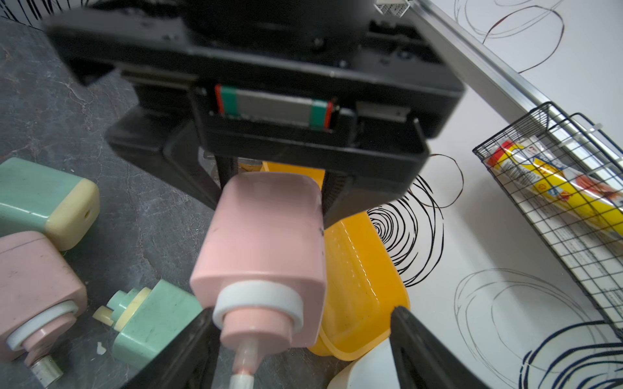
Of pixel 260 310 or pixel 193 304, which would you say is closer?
pixel 260 310

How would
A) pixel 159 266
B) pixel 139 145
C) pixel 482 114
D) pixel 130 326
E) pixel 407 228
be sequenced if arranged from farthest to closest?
pixel 407 228 > pixel 482 114 > pixel 159 266 > pixel 130 326 > pixel 139 145

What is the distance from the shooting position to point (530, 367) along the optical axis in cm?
38.4

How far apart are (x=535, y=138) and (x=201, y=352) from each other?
15.56 inches

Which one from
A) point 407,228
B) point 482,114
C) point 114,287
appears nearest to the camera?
point 114,287

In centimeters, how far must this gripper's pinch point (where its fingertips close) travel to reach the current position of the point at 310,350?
28.0

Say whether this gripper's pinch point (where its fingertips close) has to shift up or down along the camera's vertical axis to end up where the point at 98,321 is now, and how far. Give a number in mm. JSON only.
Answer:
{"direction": "down", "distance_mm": 70}

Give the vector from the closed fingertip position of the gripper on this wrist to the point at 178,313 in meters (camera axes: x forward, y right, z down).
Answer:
(0.102, -0.115, 0.050)

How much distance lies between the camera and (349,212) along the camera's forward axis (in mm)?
97

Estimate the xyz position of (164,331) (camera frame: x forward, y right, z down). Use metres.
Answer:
(0.184, -0.119, 0.109)

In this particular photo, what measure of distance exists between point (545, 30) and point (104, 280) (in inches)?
30.40

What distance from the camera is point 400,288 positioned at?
43.2 cm

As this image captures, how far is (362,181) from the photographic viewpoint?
0.072 meters

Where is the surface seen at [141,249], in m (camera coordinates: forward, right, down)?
(0.276, -0.207, 0.066)

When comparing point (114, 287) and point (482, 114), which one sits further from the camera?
point (482, 114)

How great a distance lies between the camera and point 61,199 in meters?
0.192

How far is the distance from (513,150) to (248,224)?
1.153 ft

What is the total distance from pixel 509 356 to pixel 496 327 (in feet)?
0.147

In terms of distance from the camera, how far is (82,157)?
0.293 meters

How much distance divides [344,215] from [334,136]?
49 mm

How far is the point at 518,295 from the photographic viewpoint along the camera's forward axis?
0.403 m

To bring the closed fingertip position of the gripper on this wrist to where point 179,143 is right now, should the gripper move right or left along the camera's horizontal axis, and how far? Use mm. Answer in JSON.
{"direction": "left", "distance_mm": 44}

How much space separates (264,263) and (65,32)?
78 mm

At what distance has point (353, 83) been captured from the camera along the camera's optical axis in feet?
0.168

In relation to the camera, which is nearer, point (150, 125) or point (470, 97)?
point (150, 125)

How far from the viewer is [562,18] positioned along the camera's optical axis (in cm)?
38.3

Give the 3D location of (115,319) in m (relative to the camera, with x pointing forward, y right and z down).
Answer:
(0.181, -0.158, 0.098)
